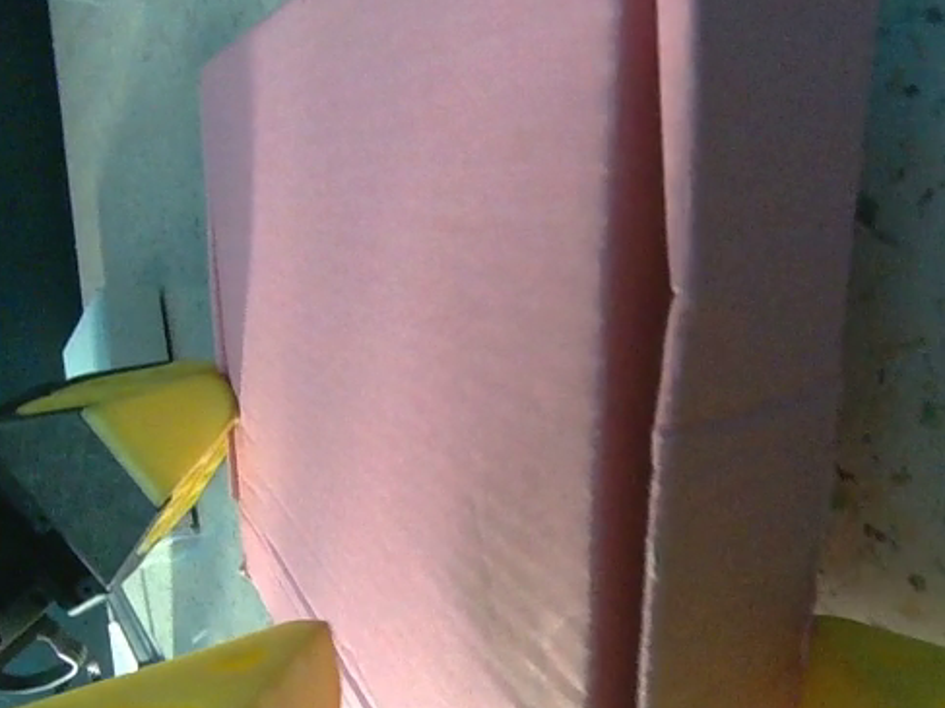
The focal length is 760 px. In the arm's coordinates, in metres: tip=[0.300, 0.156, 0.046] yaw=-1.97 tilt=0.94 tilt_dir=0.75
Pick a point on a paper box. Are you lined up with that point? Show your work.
Paper box: pixel (534, 163)
Where the gripper would land, going straight down: (559, 658)
Error right in the image: about 0.010 m (measured in the arm's xy plane; from this camera angle, the point appears left of the landing spot)
Error up in the image: about 0.057 m
Image right, in the arm's axes = (cos(yaw), sin(yaw)) = (cos(-1.97), sin(-1.97)) = (-0.389, -0.921)
Image up, in the arm's axes = (-sin(yaw), cos(yaw)) = (0.921, -0.389)
Move = error right * image right + error up * image up = 0.010 * (-0.389, -0.921) + 0.057 * (0.921, -0.389) = (0.049, -0.031) m
Goal = tip + move = (0.300, 0.156) + (0.049, -0.031) = (0.349, 0.125) m
Length of the move = sqrt(0.049^2 + (-0.031)^2) = 0.058 m
Lined up (within 0.02 m)? 0.058 >= 0.02, so no
